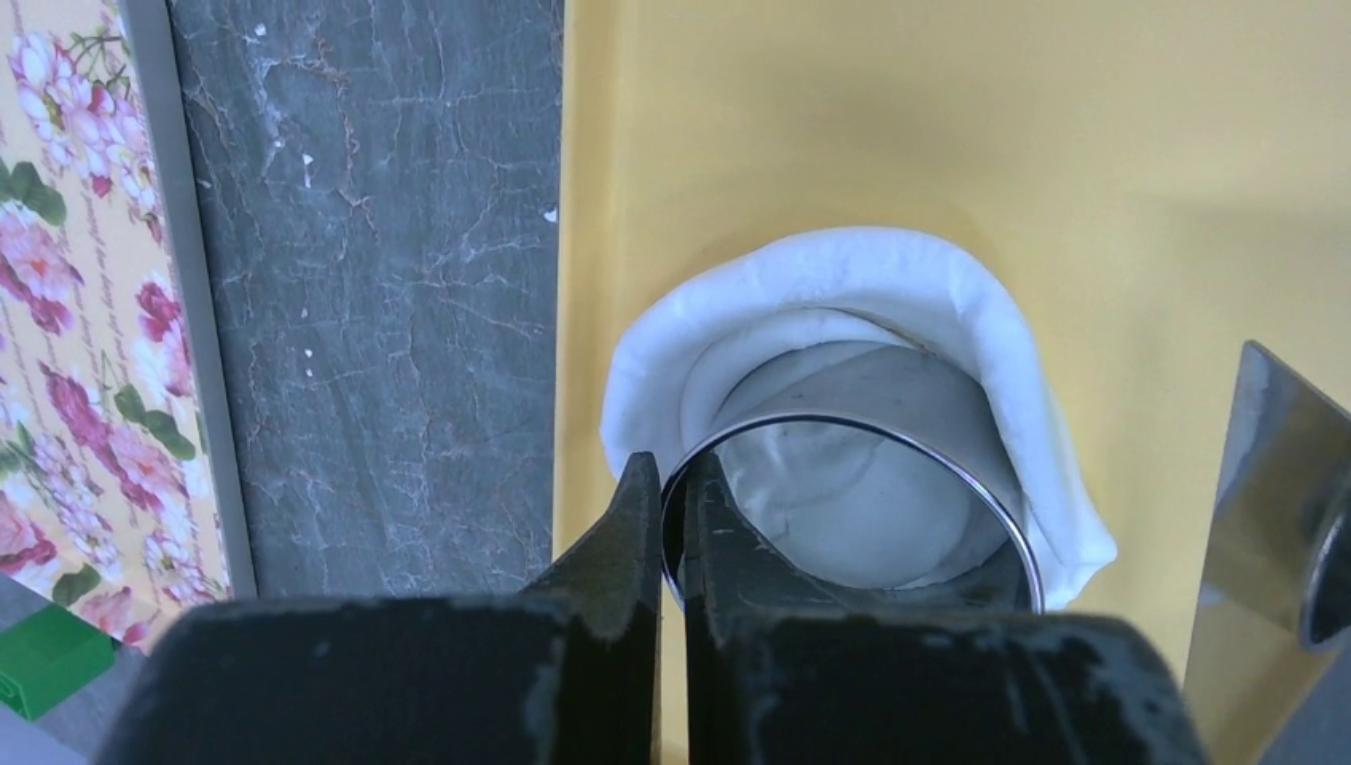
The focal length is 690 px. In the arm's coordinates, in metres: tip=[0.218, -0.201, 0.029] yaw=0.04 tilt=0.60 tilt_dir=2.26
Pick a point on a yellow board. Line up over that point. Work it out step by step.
Yellow board: pixel (1109, 139)
Where the gripper would land: (712, 427)
Offset right in the image ≈ 0.071 m
Offset up in the image ≈ 0.068 m
Image right, in the arm's axes = (cos(yaw), sin(yaw)) = (cos(0.04), sin(0.04)) = (0.999, 0.040)
Image up, in the arm's axes = (-sin(yaw), cos(yaw)) = (-0.040, 0.999)
Move = offset right · image right + offset up · image up = 0.071 · (0.999, 0.040) + 0.068 · (-0.040, 0.999) = (0.068, 0.071) m
Target = tip + move = (0.218, -0.201) + (0.068, 0.071) = (0.286, -0.130) m
Length of the move = √(0.068² + 0.071²) = 0.098 m
Lined up to begin with (within 0.02 m)? 0.098 ≥ 0.02, so no
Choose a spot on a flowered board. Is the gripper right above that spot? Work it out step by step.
Flowered board: pixel (110, 525)
Where the gripper would land: (712, 427)
Offset right in the image ≈ -0.275 m
Offset up in the image ≈ -0.097 m
Image right, in the arm's axes = (cos(yaw), sin(yaw)) = (cos(0.04), sin(0.04)) = (0.999, 0.040)
Image up, in the arm's axes = (-sin(yaw), cos(yaw)) = (-0.040, 0.999)
Move = offset right · image right + offset up · image up = -0.275 · (0.999, 0.040) + (-0.097) · (-0.040, 0.999) = (-0.271, -0.108) m
Target = tip + move = (0.218, -0.201) + (-0.271, -0.108) = (-0.053, -0.309) m
Length of the move = √((-0.271)² + (-0.108)²) = 0.292 m
Lined up (within 0.02 m)? 0.292 ≥ 0.02, so no
